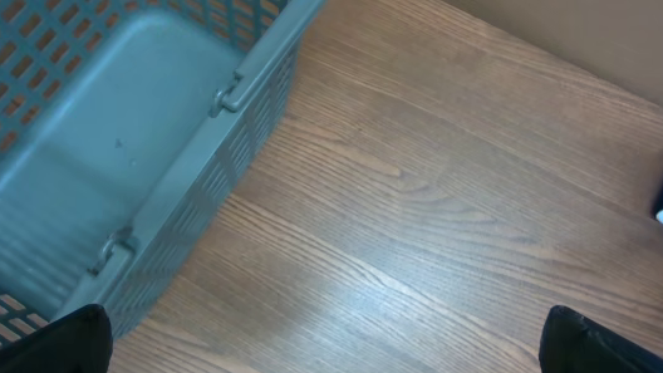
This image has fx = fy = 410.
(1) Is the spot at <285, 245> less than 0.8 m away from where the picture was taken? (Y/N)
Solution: Y
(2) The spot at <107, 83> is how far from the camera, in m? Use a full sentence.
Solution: The range from the camera to the spot at <107, 83> is 0.494 m.
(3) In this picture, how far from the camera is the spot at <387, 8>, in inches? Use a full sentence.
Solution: The distance from the camera to the spot at <387, 8> is 22.3 in.
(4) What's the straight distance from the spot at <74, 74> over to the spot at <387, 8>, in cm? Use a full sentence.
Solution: Going straight from the spot at <74, 74> to the spot at <387, 8> covers 41.2 cm.
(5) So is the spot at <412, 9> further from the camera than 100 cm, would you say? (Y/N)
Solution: N
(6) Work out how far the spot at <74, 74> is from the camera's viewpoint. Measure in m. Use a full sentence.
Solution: Along the camera's viewing axis, the spot at <74, 74> is 0.476 m out.
